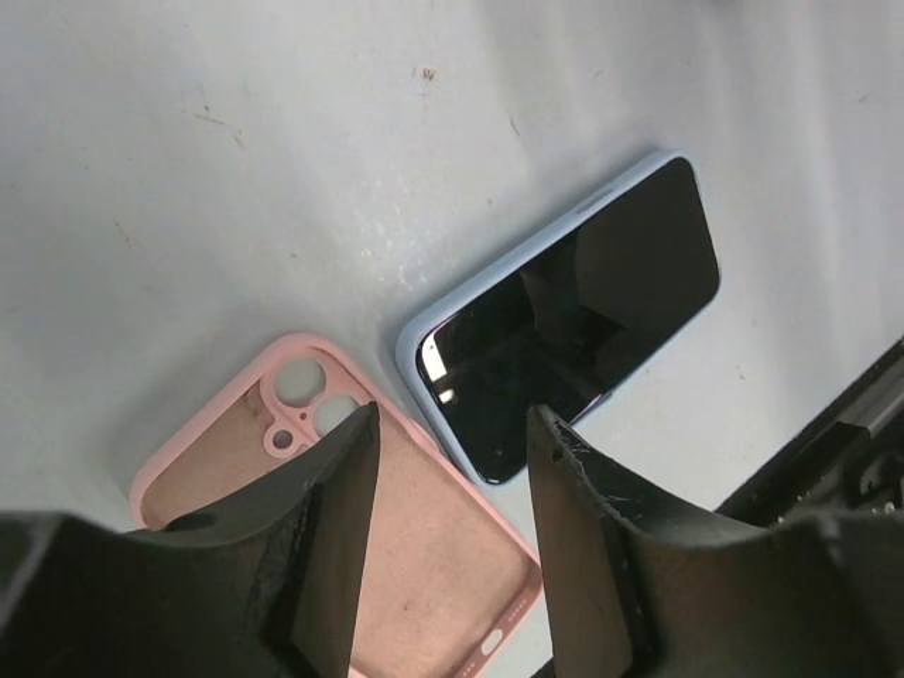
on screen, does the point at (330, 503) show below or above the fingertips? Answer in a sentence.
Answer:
The point at (330, 503) appears below the fingertips in the image.
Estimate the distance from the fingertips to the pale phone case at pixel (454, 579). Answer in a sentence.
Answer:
The pale phone case at pixel (454, 579) is 9.9 cm away.
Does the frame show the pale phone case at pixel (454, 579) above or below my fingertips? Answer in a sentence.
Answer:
In the frame, the pale phone case at pixel (454, 579) is below the fingertips.
